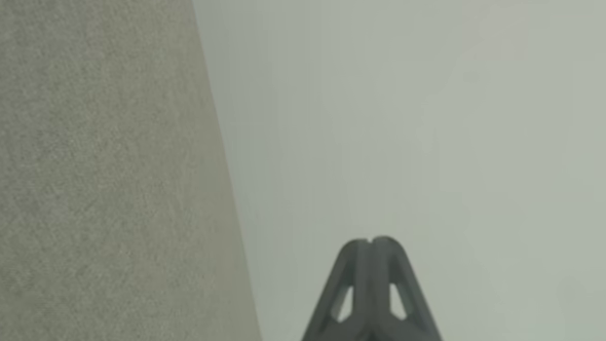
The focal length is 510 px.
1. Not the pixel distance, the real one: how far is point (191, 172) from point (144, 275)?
3.4in
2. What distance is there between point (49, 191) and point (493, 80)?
19.9in
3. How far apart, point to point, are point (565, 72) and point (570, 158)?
4.6in
